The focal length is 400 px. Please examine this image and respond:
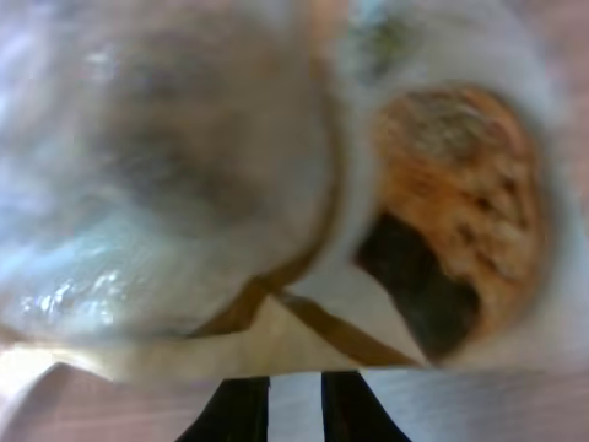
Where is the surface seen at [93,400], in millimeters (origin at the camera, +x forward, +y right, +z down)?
(124, -62, 56)

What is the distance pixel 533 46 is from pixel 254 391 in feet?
0.296

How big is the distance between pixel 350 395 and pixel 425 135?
60 millimetres

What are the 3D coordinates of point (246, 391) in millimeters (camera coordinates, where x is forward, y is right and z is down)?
(69, -8, 29)

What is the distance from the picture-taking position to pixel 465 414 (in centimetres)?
11.6

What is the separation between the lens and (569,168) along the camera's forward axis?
90mm

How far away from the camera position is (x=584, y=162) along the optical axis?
0.089 m

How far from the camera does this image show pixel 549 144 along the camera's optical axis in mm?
89

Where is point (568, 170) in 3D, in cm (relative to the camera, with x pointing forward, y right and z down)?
(9.0, 6.4, -1.2)

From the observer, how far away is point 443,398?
11.5 centimetres

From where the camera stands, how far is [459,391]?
4.49 inches

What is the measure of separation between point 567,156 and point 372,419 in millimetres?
74

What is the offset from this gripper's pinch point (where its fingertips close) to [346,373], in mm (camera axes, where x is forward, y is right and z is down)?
(-19, 8, -5)

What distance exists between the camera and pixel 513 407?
114 millimetres

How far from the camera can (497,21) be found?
0.086m

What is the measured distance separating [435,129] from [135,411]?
12.0 cm

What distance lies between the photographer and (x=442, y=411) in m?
0.116

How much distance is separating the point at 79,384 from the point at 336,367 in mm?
89

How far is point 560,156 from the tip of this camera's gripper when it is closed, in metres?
0.077
